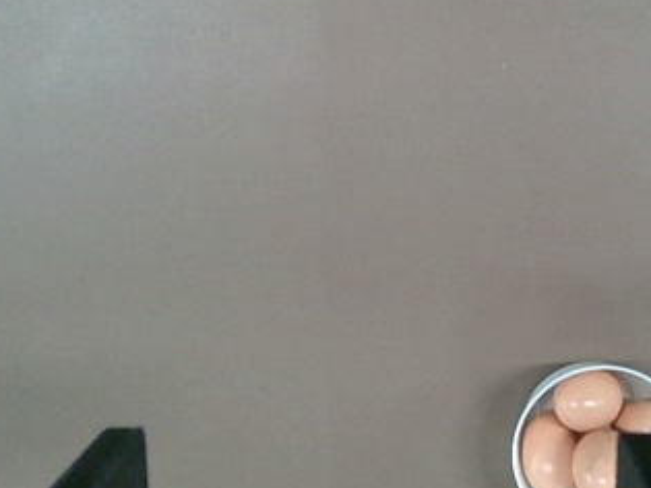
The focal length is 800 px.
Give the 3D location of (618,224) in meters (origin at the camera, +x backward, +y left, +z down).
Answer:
(-0.535, -0.203, -0.013)

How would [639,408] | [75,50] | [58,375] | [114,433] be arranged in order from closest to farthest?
[114,433], [639,408], [75,50], [58,375]

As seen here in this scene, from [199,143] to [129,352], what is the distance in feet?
0.52

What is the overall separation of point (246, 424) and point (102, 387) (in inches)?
4.18

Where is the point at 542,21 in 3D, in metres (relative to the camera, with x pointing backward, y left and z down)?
(-0.519, -0.147, -0.151)

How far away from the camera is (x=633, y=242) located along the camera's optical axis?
53.5 centimetres

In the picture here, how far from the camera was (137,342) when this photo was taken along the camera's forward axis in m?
0.60

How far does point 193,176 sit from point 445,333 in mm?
207

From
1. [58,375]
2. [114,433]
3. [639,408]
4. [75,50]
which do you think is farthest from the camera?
[58,375]

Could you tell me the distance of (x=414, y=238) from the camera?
1.828ft

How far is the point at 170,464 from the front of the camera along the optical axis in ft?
2.00

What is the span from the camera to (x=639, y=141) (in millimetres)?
523

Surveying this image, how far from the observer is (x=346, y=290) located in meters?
0.57

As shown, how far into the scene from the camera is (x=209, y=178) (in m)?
0.57

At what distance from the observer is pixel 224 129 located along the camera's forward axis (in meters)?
0.56

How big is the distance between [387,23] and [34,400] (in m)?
0.37

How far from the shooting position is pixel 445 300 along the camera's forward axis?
561 millimetres

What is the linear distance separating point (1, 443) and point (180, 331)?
0.511 feet

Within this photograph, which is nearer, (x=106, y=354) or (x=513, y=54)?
(x=513, y=54)

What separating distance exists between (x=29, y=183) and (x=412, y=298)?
0.915 feet

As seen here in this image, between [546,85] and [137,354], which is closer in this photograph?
[546,85]

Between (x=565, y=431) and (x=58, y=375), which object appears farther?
(x=58, y=375)

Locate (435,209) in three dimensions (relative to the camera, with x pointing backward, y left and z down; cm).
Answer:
(-55.2, -7.6, -2.4)
